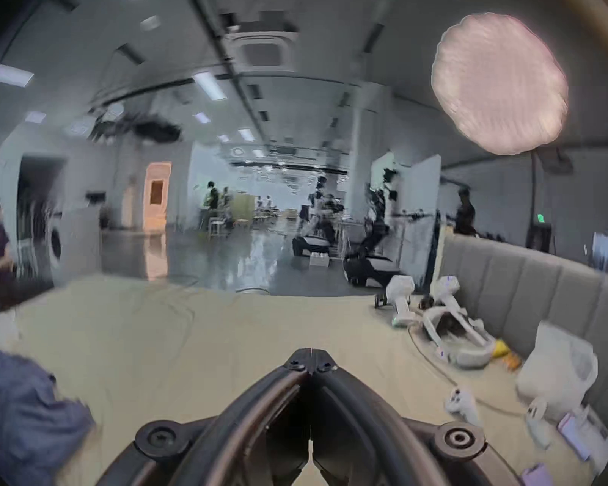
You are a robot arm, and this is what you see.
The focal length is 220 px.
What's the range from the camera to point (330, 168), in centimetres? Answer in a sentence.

From the lens, point (330, 168) is about 716.8 centimetres away.

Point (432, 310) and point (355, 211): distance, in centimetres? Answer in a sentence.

The segment joining point (432, 310) and point (355, 211) has a length of 521.7 centimetres.

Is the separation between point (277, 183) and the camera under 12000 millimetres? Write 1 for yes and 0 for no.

1

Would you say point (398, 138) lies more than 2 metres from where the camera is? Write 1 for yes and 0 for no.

1

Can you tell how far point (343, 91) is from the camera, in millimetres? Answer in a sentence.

Point (343, 91) lies at roughly 5427 millimetres from the camera.

